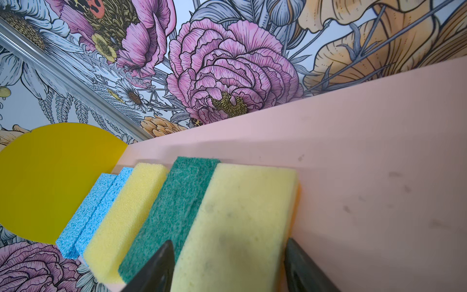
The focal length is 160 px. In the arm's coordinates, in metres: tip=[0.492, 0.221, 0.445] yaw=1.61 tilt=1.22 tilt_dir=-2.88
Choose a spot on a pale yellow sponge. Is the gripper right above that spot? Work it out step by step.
Pale yellow sponge: pixel (240, 214)
Going straight down, the gripper lands at: (234, 251)
Offset right in the picture ≈ 0.005 m
Offset up in the picture ≈ 0.020 m
Picture right, in the arm's axes = (cos(yaw), sin(yaw)) = (cos(1.61), sin(1.61)) = (-0.039, 0.999)
Picture up, in the arm's axes = (-sin(yaw), cos(yaw)) = (-0.999, -0.039)
Move = offset right × picture right + offset up × picture up = 0.005 × (-0.039, 0.999) + 0.020 × (-0.999, -0.039) = (-0.020, 0.004) m
Goal = tip + move = (0.492, 0.221) + (-0.020, 0.004) = (0.472, 0.225) m
Length of the move = √((-0.020)² + 0.004²) = 0.02040 m
Lined up (within 0.02 m)? 0.02040 ≥ 0.02, so no
